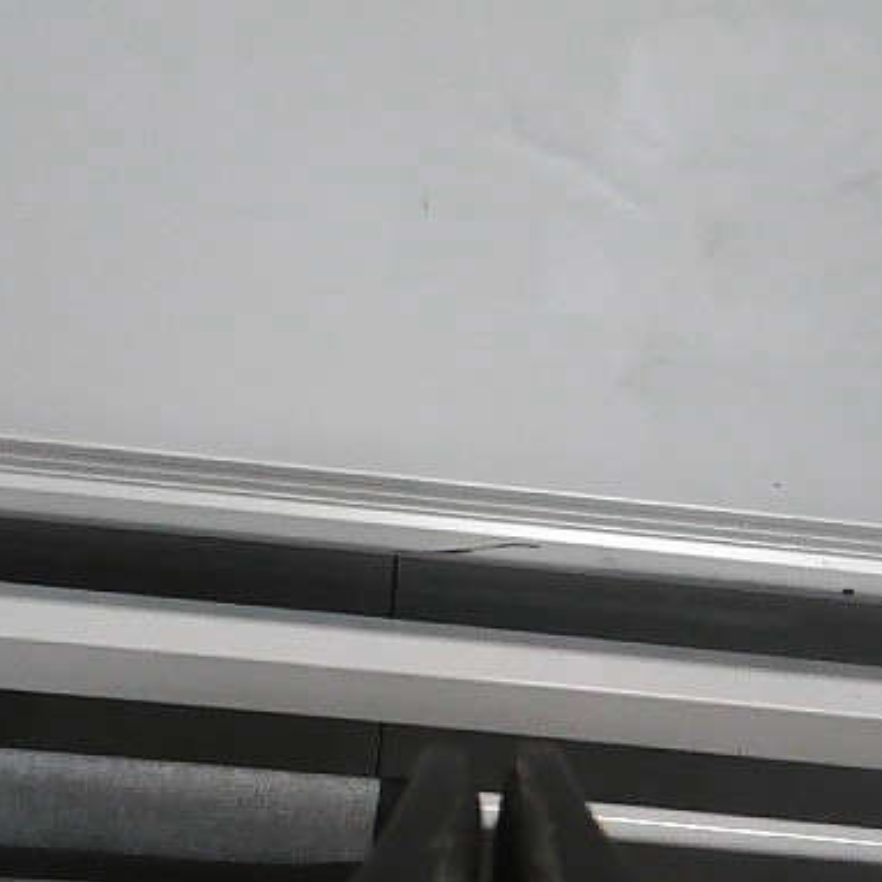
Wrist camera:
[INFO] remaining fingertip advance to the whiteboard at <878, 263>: 13 centimeters.
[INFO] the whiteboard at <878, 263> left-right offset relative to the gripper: 8 centimeters right.
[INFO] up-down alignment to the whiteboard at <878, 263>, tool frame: 4 centimeters up.
